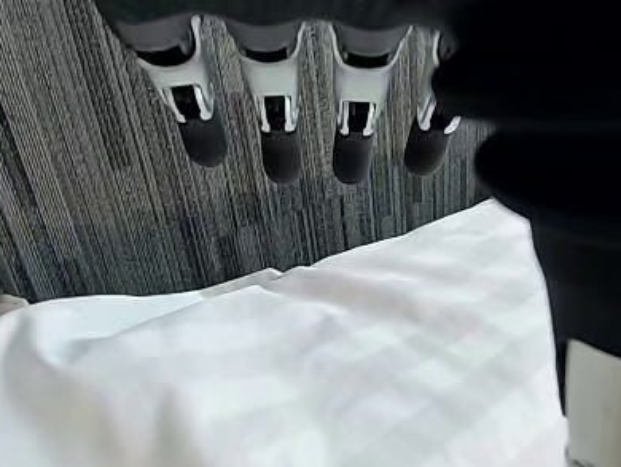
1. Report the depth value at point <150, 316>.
It's about 30.0 centimeters away.
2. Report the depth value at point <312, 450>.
It's about 22.4 centimeters away.
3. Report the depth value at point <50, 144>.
It's about 56.1 centimeters away.
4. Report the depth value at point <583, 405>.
It's about 6.5 centimeters away.
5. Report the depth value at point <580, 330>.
It's about 6.2 centimeters away.
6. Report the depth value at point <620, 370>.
It's about 5.9 centimeters away.
